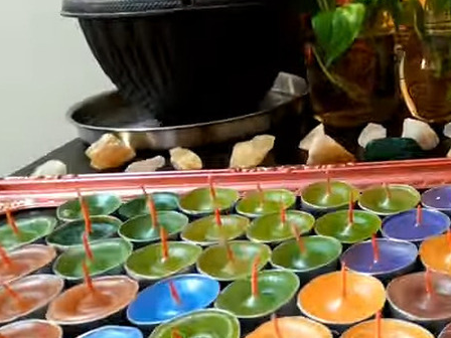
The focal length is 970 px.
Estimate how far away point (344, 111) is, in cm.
57.9
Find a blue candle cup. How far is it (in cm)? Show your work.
Location: (166, 305)
Edges: (127, 316), (217, 283)
Size in the image = sqrt((217 - 127)**2 + (316 - 283)**2) = 96 px
Physical size ~ 3.8 cm
Distance = focal length * physical size / size in the image = 970 * 3.8 / 96 = 38.4 cm
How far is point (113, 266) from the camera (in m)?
0.410
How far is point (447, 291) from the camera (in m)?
0.372
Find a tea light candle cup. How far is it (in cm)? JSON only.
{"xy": [17, 300], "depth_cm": 39.3}
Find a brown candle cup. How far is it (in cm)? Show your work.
Location: (93, 305)
Edges: (51, 321), (138, 287)
Size in the image = sqrt((138 - 51)**2 + (321 - 287)**2) = 93 px
Physical size ~ 3.7 cm
Distance = focal length * physical size / size in the image = 970 * 3.7 / 93 = 38.6 cm
